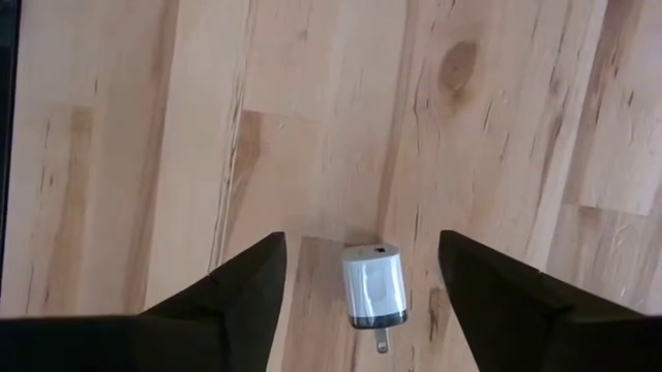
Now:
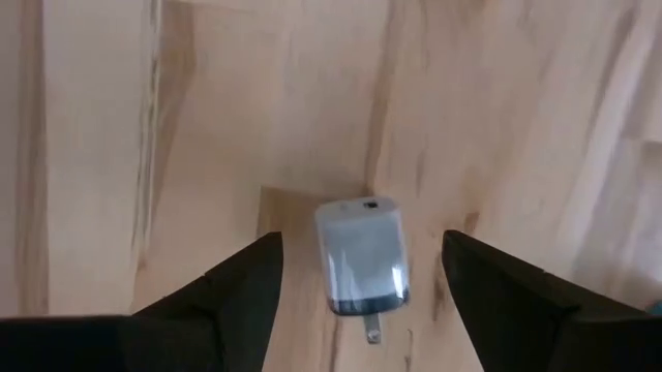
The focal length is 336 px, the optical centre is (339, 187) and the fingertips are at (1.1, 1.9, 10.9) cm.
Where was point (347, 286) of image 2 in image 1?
[362, 307]
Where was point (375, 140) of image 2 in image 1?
[384, 204]
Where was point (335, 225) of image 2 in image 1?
[354, 262]
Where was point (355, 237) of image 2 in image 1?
[368, 270]
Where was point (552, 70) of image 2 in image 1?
[508, 157]
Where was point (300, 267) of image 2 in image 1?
[328, 297]
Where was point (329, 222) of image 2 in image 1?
[350, 260]
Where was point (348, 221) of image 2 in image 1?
[363, 260]
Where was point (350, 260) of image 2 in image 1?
[364, 288]
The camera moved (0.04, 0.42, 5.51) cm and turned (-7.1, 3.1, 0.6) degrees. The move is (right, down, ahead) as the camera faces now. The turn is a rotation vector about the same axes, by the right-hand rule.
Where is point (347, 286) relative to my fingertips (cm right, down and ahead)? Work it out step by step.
In image 1: (362, 307)
Lens distortion: small
Without the rotation = (362, 307) rotated by (7.1, -3.1, -0.6) degrees = (344, 261)
Shift in y = 261 - 286 = -25 px
Pixels from centre = 261 - 187 = 74 px
Depth = (focal length * move down - pixels from centre * move ahead) / shift = (336 * 0.42 - 74 * 5.51) / (-25) = (141.12 - 407.74) / (-25) = -266.62 / (-25) = 10.7 cm
Right of the camera = (x - centre x) * depth / focal length = (347 - 339) * 10.7 / 336 = 0.3 cm
Down from the camera = (y - centre y) * depth / focal length = (286 - 187) * 10.7 / 336 = 3.2 cm
From the fingertips = (right, down, depth) - fingertips = (0.3, 3.2, 10.7) - (1.1, 1.9, 10.9) = (-0.8, 1.3, -0.2) cm
Between the fingers? maybe
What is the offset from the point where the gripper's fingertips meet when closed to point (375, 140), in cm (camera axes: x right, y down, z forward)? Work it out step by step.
In image 1: (384, 204)
Lens distortion: small
Without the rotation = (384, 204) rotated by (7.1, -3.1, -0.6) degrees = (366, 162)
Shift in y = 162 - 140 = 22 px
Pixels from centre = 162 - 187 = -25 px
Depth = (focal length * move down - pixels from centre * move ahead) / shift = (336 * 0.42 - (-25) * 5.51) / 22 = (141.12 - (-137.75)) / 22 = 278.87 / 22 = 12.7 cm
Right of the camera = (x - centre x) * depth / focal length = (375 - 339) * 12.7 / 336 = 1.4 cm
Down from the camera = (y - centre y) * depth / focal length = (140 - 187) * 12.7 / 336 = -1.8 cm
From the fingertips = (right, down, depth) - fingertips = (1.4, -1.8, 12.7) - (1.1, 1.9, 10.9) = (0.3, -3.7, 1.8) cm
Between the fingers? no
